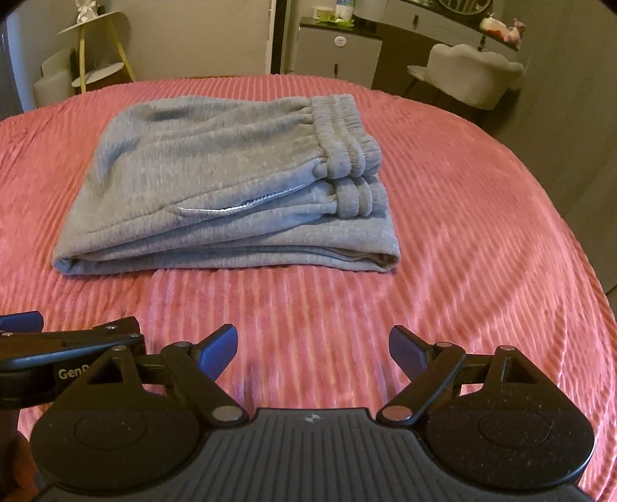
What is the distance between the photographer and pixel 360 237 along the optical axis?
223 millimetres

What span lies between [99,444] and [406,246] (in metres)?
0.267

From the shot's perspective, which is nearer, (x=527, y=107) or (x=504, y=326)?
(x=504, y=326)

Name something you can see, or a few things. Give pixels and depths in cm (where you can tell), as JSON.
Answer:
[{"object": "grey cabinet", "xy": [339, 50], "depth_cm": 107.0}, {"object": "bedspread", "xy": [481, 231], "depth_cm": 29.4}, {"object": "white chair", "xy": [470, 77], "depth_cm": 91.1}, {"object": "yellow-legged shelf stand", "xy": [82, 59]}]

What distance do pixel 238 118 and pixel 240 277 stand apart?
0.169 metres

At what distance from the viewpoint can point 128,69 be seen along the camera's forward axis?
4.237ft

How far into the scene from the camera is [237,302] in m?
0.205

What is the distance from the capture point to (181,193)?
190mm

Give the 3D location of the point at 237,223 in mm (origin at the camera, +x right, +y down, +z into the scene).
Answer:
(-52, -27, 194)

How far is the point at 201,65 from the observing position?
4.720ft

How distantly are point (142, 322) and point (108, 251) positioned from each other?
0.201 ft

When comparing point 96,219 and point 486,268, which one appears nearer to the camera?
point 96,219

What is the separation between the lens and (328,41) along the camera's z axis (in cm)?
103.6

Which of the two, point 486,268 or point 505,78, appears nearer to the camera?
point 486,268

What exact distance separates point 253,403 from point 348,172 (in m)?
0.177

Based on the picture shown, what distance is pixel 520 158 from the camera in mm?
1057

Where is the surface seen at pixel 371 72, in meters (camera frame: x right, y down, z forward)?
(0.280, -0.911, 1.148)

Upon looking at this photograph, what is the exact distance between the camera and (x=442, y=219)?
29.5cm
